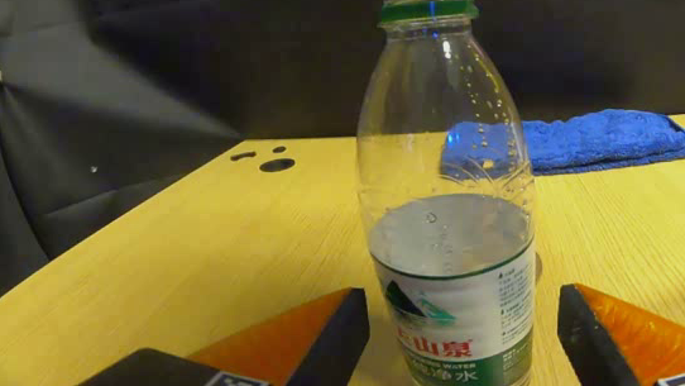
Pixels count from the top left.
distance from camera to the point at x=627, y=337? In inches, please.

3.8 inches.

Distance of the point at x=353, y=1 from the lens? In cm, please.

48.2 centimetres.

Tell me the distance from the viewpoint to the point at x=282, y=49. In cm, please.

55.4 centimetres.

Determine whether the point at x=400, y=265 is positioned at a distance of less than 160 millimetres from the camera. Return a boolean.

True

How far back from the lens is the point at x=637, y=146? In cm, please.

38.8 centimetres.

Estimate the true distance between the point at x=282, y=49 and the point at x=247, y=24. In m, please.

0.069 metres.

